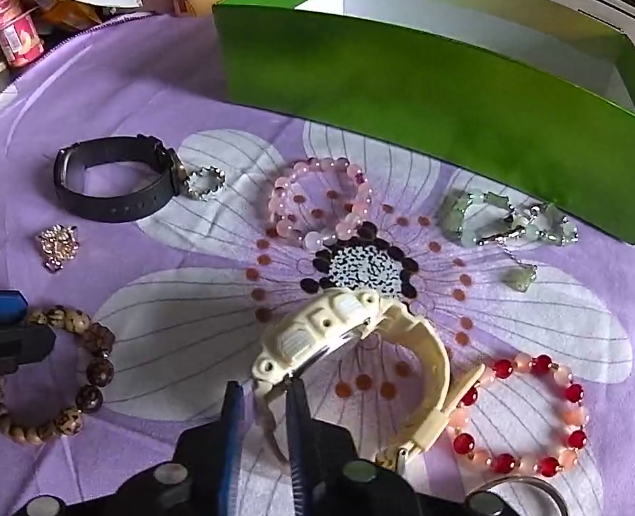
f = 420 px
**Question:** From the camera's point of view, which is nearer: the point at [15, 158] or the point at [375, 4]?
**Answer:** point at [15, 158]

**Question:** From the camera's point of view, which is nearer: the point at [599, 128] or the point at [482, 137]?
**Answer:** point at [599, 128]

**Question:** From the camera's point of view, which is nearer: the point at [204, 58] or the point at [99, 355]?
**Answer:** point at [99, 355]

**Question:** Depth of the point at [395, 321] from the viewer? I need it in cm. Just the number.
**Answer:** 14.2

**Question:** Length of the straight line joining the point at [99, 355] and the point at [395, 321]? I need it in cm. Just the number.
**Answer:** 11.6

